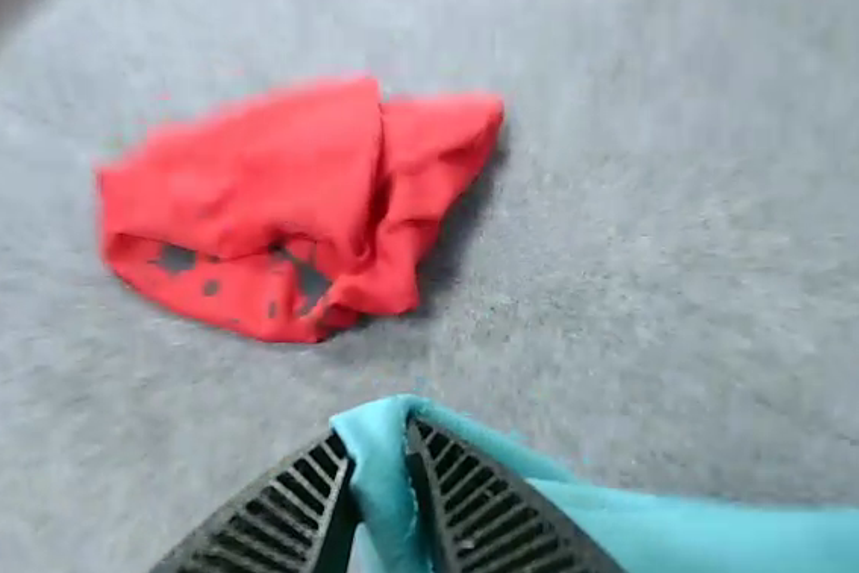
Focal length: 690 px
Prompt: Measure the width of the red shirt at (296, 205) from the image.
[A] 5.2 in
[B] 7.3 in
[C] 3.7 in
Response: B

Prompt: In this picture, how far from the camera is the red shirt at (296, 205)?
[A] 26.2 in
[B] 12.9 in
Response: B

